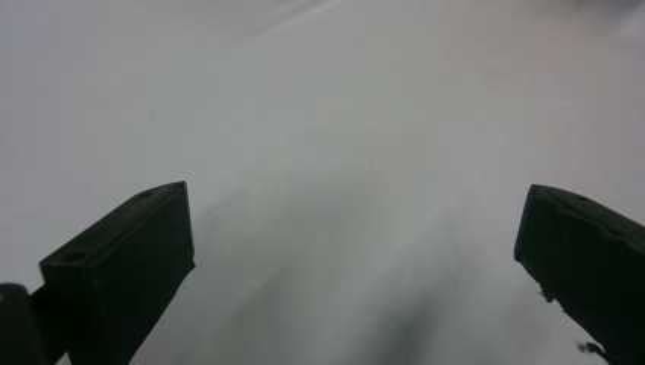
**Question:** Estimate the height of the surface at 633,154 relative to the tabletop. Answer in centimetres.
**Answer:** 0.0

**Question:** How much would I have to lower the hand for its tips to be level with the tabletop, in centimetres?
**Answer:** 2.8

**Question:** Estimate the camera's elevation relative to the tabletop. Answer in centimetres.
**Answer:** 12.6

